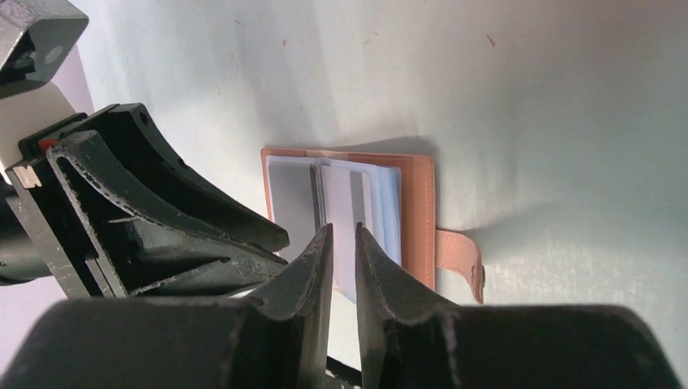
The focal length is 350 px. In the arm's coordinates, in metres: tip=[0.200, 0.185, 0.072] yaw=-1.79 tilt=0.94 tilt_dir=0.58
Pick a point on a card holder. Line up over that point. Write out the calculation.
Card holder: at (433, 247)
Where the gripper would land: (421, 202)
Offset right in the picture ≈ 0.009 m
Offset up in the picture ≈ -0.023 m
Picture right, in the arm's axes = (cos(yaw), sin(yaw)) = (cos(-1.79), sin(-1.79)) = (-0.217, -0.976)
Picture up, in the arm's axes = (-sin(yaw), cos(yaw)) = (0.976, -0.217)
Move = offset right * picture right + offset up * picture up = 0.009 * (-0.217, -0.976) + (-0.023) * (0.976, -0.217) = (-0.024, -0.004) m
Target = tip + move = (0.200, 0.185) + (-0.024, -0.004) = (0.176, 0.181) m
Distance to move = sqrt((-0.024)^2 + (-0.004)^2) = 0.024 m
Already lined up (within 0.02 m)? 0.024 >= 0.02, so no
